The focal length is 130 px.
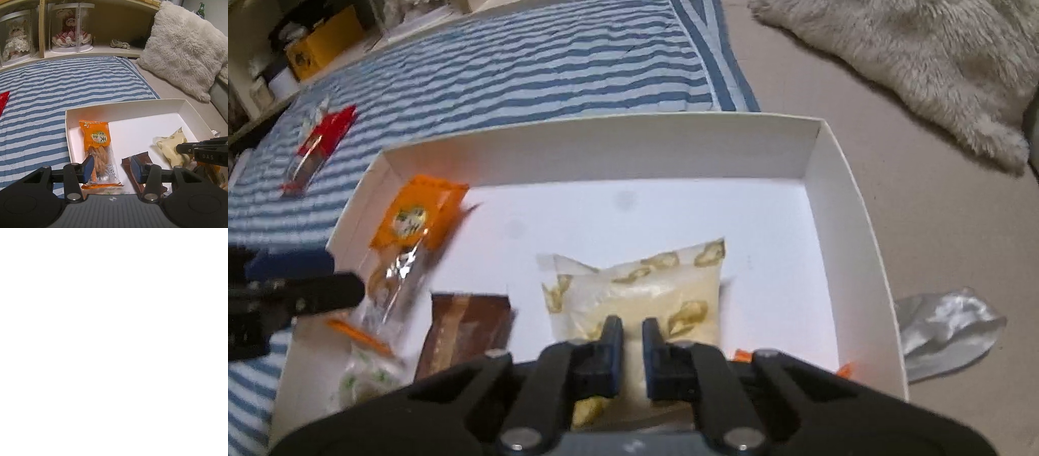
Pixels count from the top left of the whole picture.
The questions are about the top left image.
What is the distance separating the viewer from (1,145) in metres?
0.178

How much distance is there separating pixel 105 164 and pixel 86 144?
44mm

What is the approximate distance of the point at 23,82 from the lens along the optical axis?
0.303 meters

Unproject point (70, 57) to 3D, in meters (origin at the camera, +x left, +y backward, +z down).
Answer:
(0.164, -0.452, -0.221)

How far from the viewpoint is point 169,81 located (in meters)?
0.482

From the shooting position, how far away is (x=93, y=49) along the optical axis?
1.721ft

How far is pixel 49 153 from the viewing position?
0.662 feet

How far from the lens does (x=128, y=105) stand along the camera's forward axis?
0.885 ft

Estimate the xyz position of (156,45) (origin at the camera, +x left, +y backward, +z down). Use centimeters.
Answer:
(-16.5, -44.0, -26.7)

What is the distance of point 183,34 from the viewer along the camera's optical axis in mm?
365

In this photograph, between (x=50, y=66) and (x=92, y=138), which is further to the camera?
(x=50, y=66)

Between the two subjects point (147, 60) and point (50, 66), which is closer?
point (50, 66)

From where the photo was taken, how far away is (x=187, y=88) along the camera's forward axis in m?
0.448

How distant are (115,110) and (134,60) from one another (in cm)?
39.3

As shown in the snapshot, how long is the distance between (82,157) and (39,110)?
0.476 ft

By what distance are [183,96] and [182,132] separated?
24.4 centimetres

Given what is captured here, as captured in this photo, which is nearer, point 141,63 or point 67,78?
point 67,78
